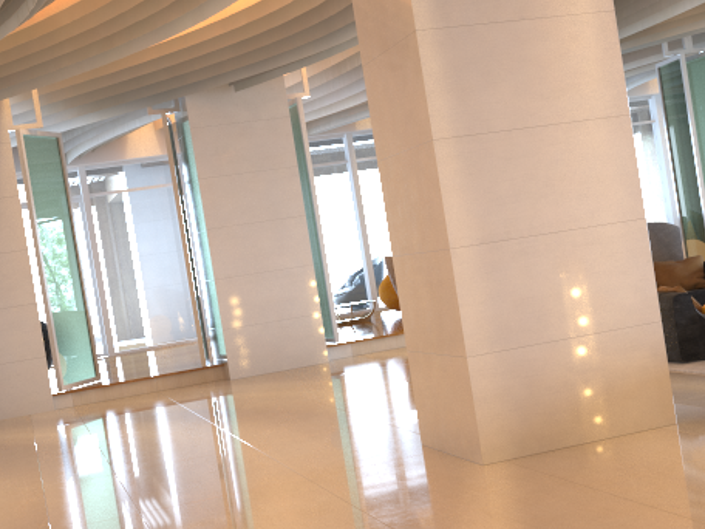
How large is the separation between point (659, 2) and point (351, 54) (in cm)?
406

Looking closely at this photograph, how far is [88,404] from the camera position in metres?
16.9

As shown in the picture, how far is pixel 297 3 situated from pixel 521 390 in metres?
7.04

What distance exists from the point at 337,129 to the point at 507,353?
1733 centimetres

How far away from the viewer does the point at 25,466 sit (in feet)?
37.8

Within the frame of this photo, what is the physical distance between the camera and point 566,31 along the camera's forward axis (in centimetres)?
798

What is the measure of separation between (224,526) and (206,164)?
33.6ft

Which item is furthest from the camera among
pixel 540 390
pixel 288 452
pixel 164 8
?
pixel 164 8

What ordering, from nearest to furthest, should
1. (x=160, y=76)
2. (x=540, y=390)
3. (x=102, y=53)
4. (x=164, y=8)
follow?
(x=540, y=390) → (x=164, y=8) → (x=102, y=53) → (x=160, y=76)

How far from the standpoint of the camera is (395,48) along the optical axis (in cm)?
821

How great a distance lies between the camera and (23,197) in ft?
79.1

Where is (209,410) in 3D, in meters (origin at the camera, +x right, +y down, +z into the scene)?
(-1.39, 1.44, 13.68)

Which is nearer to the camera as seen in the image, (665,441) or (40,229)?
(665,441)

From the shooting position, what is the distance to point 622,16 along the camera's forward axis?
54.7ft

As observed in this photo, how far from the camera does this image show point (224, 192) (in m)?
17.2

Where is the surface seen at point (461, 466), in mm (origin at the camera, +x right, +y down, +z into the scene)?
(630, 1165, 7886)

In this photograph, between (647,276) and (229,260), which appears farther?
(229,260)

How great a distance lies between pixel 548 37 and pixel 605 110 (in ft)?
1.80

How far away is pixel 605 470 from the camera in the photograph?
22.9 ft

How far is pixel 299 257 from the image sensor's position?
56.9 ft

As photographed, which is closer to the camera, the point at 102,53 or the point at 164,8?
the point at 164,8

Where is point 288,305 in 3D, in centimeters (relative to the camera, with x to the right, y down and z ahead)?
(-79, 51, 1730)

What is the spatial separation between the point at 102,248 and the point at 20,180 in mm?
1772
